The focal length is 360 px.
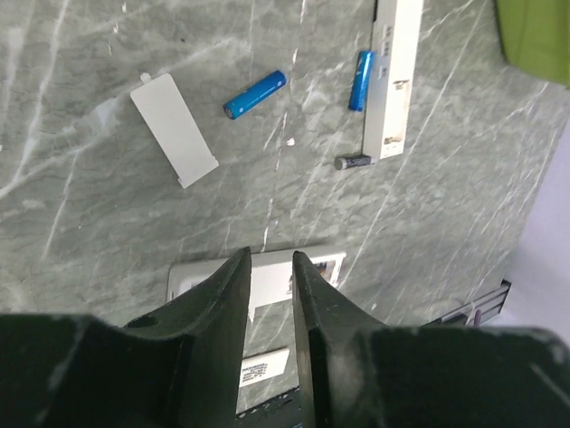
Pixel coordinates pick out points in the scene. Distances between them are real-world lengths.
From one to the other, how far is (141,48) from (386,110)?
0.176 meters

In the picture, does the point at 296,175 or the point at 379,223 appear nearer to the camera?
the point at 296,175

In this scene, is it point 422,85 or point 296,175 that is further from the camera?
point 422,85

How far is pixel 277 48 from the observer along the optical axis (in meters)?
0.220

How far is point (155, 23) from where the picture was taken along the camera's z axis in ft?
0.575

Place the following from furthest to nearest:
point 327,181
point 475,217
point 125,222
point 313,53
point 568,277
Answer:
1. point 568,277
2. point 475,217
3. point 327,181
4. point 313,53
5. point 125,222

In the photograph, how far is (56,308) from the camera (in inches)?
7.69

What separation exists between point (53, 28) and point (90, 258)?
0.115m

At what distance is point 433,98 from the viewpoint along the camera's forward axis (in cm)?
33.8

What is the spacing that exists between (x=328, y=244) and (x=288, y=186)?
0.267 feet

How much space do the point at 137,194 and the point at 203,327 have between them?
0.150 meters

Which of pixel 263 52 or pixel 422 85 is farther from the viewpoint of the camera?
pixel 422 85

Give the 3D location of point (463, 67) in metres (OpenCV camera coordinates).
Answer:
(0.178, -0.146, 0.350)

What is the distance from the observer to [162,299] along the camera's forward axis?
0.235m

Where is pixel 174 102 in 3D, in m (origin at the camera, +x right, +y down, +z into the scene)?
(-0.060, -0.060, 0.192)

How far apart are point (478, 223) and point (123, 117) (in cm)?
49.5

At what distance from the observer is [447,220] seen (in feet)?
1.465

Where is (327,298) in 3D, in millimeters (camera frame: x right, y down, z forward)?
(11, 22, 93)

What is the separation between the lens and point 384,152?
0.287 meters

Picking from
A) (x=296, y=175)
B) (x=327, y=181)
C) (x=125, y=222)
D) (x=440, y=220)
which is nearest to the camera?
(x=125, y=222)

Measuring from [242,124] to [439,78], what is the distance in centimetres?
21.4

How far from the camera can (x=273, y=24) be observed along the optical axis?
21.3 centimetres

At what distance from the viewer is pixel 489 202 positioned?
51.0 centimetres
